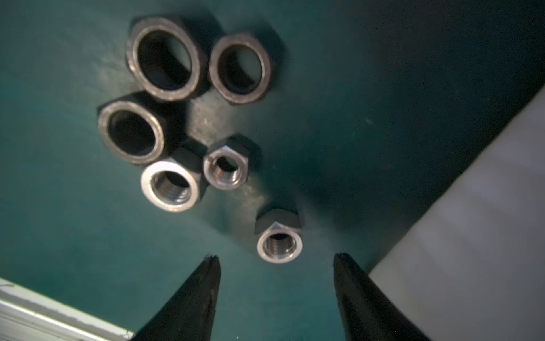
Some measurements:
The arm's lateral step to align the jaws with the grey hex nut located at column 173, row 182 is 4.6 centimetres to the left.
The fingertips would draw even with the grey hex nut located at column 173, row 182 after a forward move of 1.3 centimetres.
